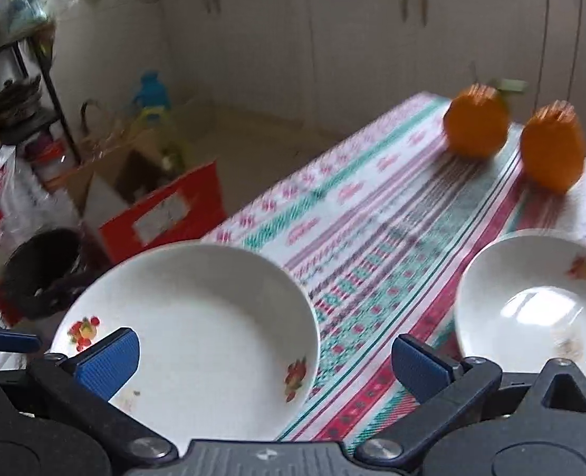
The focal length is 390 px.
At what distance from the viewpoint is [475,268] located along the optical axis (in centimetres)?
25.9

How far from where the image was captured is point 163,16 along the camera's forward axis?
155.2 centimetres

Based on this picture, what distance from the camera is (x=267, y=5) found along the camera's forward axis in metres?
1.205

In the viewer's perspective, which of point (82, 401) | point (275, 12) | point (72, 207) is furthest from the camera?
point (275, 12)

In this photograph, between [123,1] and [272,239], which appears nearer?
[272,239]

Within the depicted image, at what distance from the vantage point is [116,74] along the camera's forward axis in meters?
1.511

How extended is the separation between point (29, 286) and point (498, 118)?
1043 millimetres

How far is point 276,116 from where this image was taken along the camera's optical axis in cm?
153.5

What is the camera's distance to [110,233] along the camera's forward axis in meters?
0.744

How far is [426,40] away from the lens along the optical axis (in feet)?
3.138

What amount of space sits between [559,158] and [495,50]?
2.323 feet

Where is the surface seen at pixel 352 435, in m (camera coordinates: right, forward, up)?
(0.037, 0.212, -0.117)

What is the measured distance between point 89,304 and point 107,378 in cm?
18.7

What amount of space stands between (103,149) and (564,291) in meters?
1.315

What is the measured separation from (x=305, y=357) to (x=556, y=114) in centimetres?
34.4

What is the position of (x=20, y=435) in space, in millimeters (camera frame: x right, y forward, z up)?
(-46, 49, -34)

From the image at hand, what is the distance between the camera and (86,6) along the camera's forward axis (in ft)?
4.149

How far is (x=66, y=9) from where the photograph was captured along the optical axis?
0.913 metres

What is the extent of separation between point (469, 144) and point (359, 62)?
874mm

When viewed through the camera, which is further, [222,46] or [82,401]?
[222,46]

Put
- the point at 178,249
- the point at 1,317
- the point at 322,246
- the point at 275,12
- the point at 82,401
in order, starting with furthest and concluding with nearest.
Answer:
the point at 275,12
the point at 1,317
the point at 322,246
the point at 178,249
the point at 82,401

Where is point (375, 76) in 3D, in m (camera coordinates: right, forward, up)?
(0.263, 1.137, 0.504)
